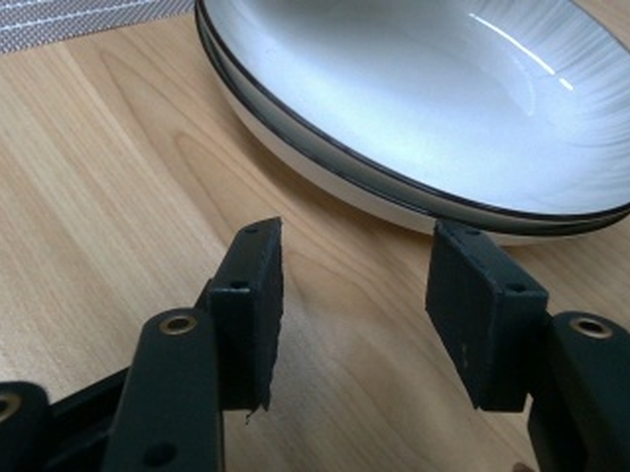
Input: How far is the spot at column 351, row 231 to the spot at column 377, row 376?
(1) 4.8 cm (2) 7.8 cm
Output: (1)
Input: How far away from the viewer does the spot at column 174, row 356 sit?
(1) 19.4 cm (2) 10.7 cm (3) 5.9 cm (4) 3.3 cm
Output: (3)
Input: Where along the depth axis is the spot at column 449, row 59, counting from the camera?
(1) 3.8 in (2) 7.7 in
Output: (2)
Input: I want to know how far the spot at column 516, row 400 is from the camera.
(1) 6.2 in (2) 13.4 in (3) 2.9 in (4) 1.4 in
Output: (3)
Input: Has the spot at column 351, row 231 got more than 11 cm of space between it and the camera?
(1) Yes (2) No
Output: (1)
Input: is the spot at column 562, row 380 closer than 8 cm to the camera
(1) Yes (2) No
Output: (1)
